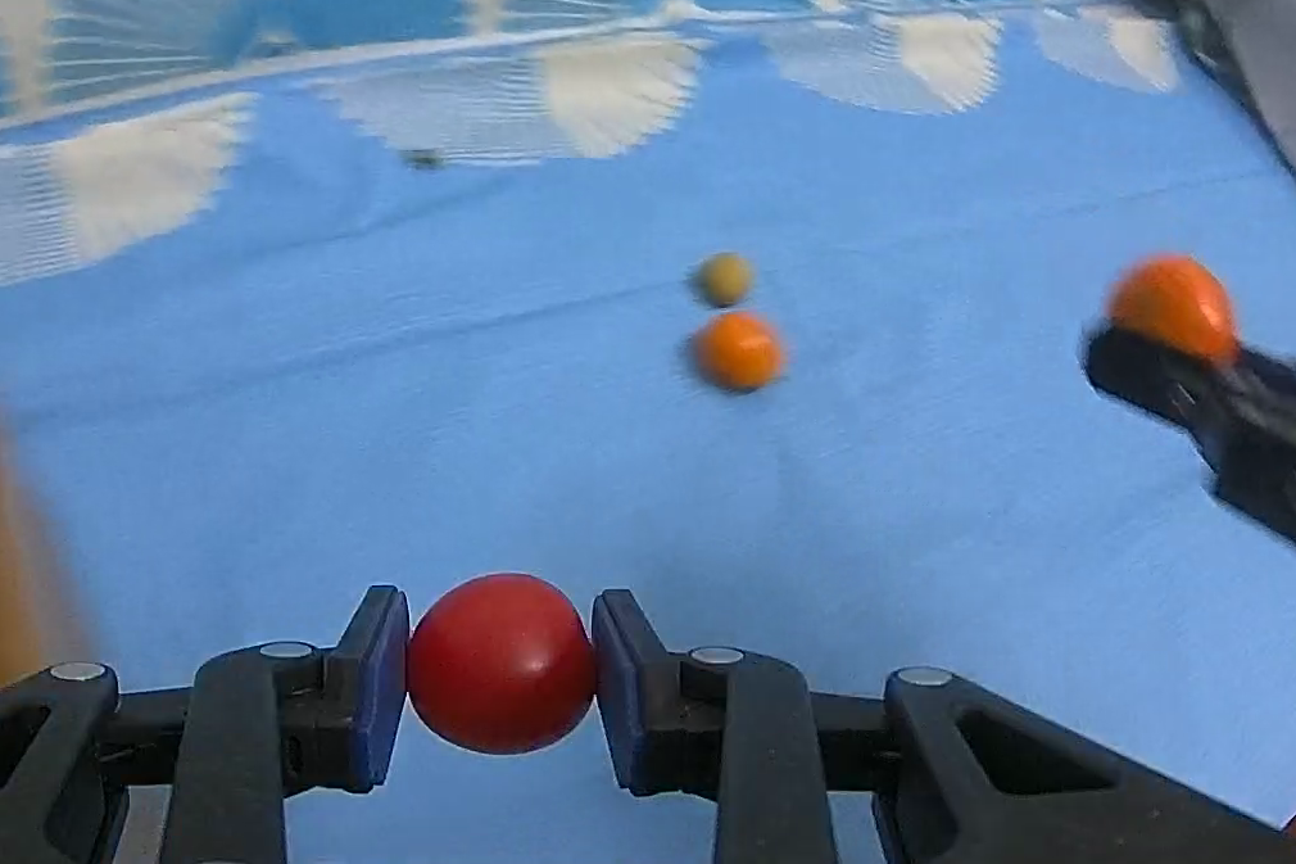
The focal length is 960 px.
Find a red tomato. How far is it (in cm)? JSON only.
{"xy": [499, 672], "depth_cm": 12.7}
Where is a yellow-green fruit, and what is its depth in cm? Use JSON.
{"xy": [726, 277], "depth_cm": 47.8}
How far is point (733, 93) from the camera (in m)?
0.606
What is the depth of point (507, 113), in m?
0.566
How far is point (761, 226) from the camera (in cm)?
52.6
